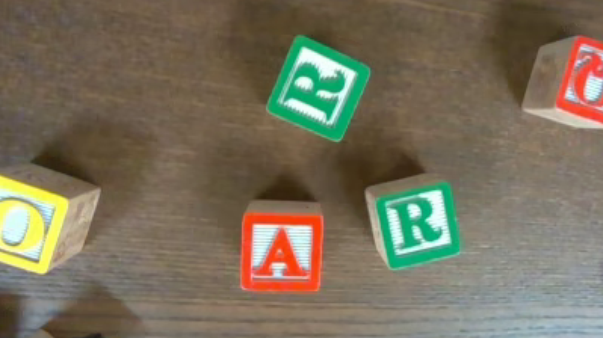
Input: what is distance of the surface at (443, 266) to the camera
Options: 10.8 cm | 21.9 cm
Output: 21.9 cm
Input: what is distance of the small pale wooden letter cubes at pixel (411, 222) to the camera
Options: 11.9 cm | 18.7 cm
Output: 18.7 cm
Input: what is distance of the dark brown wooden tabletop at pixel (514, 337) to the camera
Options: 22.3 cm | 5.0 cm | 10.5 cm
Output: 22.3 cm
